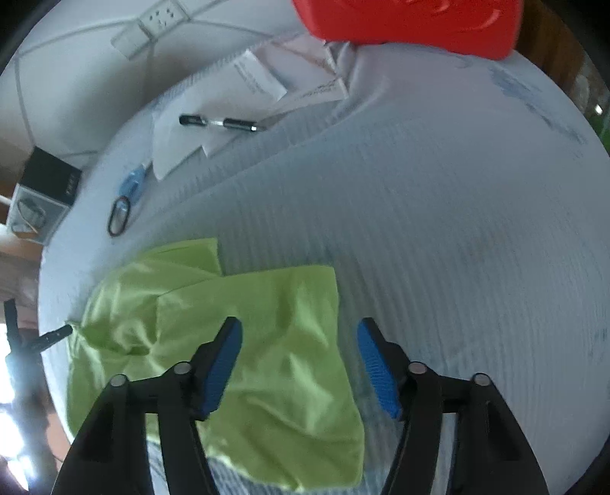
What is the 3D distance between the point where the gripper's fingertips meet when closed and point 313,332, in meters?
0.027

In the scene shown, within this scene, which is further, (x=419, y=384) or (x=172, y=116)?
(x=172, y=116)

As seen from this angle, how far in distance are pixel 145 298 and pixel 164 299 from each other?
2.8 cm

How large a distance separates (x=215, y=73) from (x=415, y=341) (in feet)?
1.388

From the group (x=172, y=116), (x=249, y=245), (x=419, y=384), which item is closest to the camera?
(x=419, y=384)

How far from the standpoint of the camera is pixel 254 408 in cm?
14.0

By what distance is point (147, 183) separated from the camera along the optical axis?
0.865ft

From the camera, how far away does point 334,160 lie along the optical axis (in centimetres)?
19.5

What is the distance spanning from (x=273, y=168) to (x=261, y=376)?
177 mm

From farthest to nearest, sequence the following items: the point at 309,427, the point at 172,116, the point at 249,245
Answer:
the point at 172,116 > the point at 249,245 > the point at 309,427

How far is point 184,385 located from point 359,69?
32.4 cm

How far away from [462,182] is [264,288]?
0.187 metres

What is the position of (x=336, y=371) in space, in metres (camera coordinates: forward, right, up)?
(0.144, 0.024, -0.076)

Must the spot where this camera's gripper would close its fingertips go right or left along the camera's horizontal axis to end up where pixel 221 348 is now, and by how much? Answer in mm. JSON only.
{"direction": "left", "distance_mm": 32}

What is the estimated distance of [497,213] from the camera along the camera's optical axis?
147 mm

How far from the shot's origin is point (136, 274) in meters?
0.174

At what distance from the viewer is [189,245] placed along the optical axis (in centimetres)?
18.4

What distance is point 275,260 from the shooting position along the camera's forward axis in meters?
0.191

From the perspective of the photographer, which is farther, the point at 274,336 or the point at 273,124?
the point at 273,124

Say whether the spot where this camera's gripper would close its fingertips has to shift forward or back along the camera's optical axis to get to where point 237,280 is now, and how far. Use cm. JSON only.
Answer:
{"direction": "forward", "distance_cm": 3.5}

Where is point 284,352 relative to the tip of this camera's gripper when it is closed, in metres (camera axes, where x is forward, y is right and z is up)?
(0.020, -0.011, -0.026)

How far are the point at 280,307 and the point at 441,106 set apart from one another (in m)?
0.254

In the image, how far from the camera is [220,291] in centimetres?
16.1

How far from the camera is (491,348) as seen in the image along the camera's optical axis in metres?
0.131

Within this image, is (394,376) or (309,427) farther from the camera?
(309,427)

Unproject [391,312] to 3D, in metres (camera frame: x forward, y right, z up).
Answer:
(0.161, 0.067, -0.040)

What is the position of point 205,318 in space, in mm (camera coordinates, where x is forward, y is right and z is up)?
(154, -67, -43)
